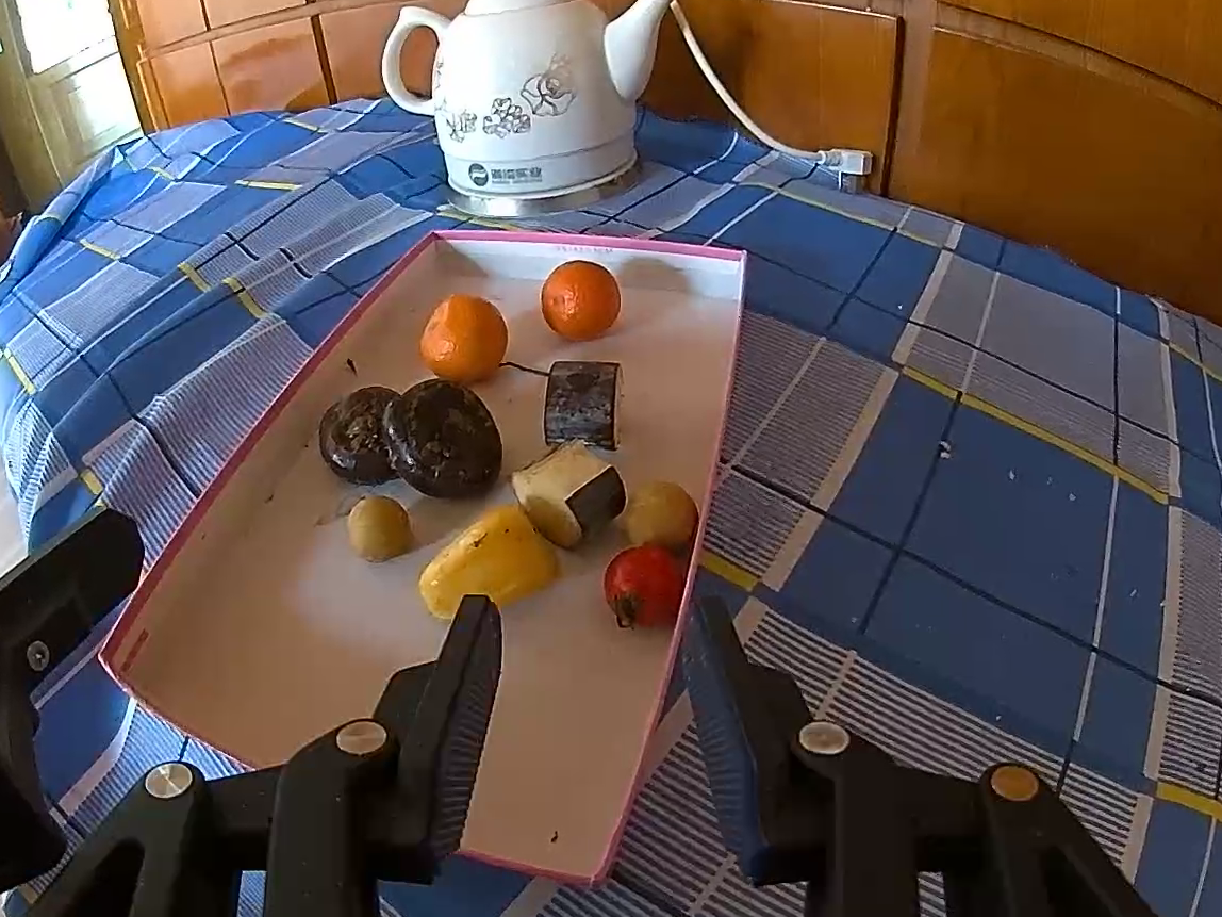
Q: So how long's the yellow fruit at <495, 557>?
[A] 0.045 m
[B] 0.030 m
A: [A] 0.045 m
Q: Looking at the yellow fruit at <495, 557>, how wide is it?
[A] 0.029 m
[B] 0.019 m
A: [A] 0.029 m
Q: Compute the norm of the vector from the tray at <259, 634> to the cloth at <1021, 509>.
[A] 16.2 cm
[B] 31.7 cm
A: [B] 31.7 cm
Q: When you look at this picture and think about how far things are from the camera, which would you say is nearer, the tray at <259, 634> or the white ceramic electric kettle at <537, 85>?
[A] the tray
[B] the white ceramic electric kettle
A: [A] the tray
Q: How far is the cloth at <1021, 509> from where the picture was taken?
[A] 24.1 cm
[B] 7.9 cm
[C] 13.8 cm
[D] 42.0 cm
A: [A] 24.1 cm
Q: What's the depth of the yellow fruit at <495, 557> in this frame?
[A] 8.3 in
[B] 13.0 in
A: [A] 8.3 in
